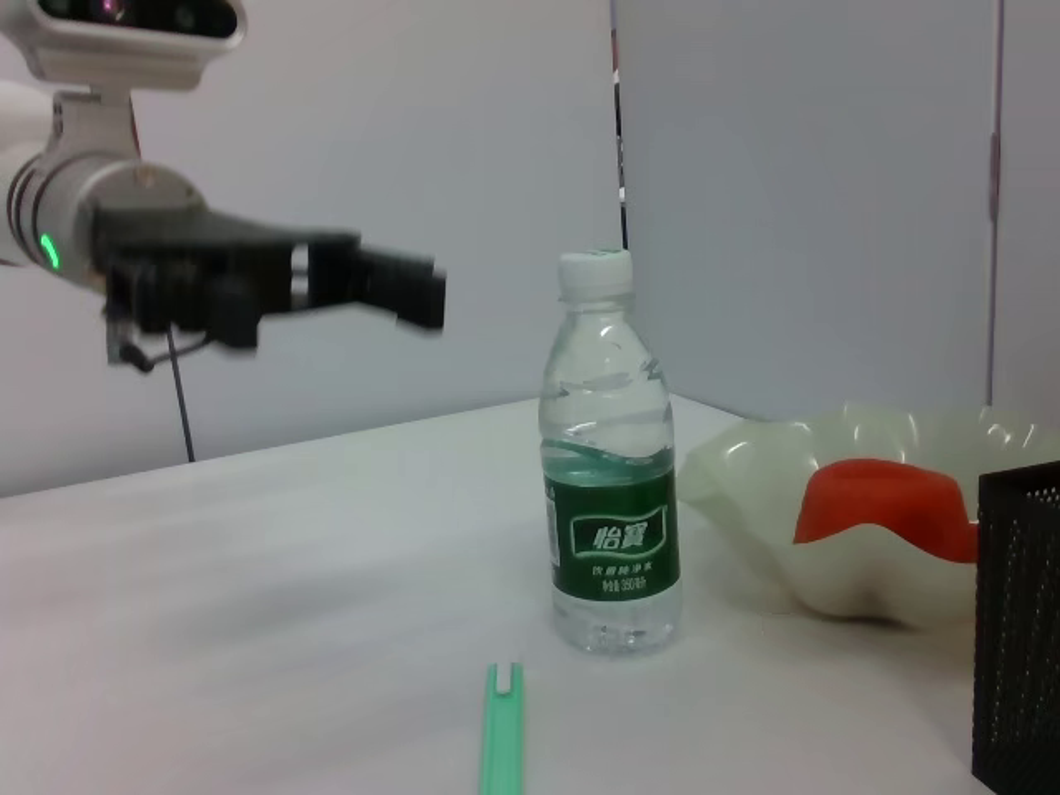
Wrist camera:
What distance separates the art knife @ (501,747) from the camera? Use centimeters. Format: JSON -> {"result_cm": 37.4}
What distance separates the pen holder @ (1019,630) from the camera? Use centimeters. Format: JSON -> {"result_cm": 31.6}
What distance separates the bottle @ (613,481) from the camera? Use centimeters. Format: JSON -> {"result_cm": 42.7}
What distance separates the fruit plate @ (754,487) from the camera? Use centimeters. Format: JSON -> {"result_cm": 57.3}
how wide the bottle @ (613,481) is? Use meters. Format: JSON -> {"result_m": 0.058}
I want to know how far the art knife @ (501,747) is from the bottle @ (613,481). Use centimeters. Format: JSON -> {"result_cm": 11.7}
